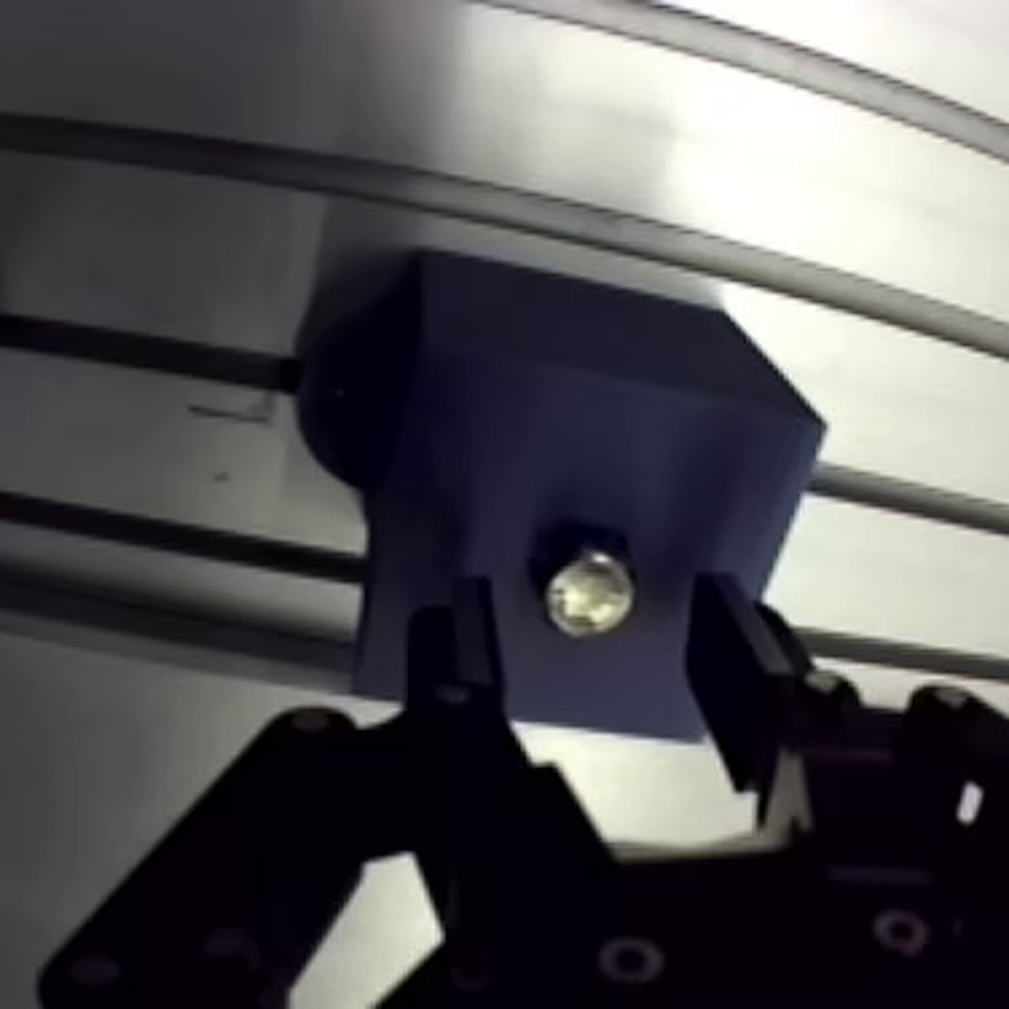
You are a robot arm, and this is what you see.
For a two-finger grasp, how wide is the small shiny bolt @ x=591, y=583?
1.6 centimeters
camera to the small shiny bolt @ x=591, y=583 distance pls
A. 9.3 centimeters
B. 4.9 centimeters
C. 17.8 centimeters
C.
